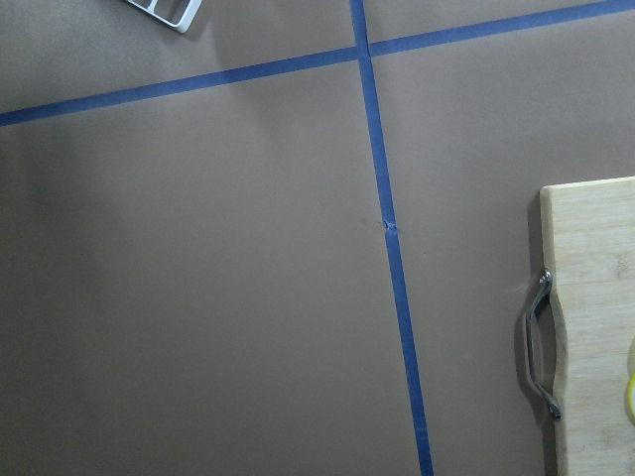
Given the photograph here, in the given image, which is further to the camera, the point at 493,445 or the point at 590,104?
the point at 493,445

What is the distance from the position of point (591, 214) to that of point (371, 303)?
173 mm

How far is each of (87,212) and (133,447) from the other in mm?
197

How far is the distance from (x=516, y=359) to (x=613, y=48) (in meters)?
0.24

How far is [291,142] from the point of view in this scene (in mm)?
354

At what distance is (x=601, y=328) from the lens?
339 mm

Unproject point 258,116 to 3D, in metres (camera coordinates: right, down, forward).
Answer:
(-0.046, -0.095, 0.354)

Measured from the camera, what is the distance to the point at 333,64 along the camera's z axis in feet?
1.14

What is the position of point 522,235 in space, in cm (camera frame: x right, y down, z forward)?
(15.6, -0.4, 35.1)

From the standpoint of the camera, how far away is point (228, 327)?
14.54 inches

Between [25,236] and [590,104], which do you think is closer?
[590,104]

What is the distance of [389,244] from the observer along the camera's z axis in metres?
0.36

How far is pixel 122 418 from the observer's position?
380 mm

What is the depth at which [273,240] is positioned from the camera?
0.36 meters

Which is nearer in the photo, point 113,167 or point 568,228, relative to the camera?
point 568,228

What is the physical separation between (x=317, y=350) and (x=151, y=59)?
260 mm

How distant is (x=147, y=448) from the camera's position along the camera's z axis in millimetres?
382

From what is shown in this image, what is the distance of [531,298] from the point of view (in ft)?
1.17

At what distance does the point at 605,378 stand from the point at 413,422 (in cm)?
14.7

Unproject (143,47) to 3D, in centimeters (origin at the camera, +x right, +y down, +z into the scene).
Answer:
(-13.4, -14.8, 35.3)

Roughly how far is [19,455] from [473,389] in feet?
1.25
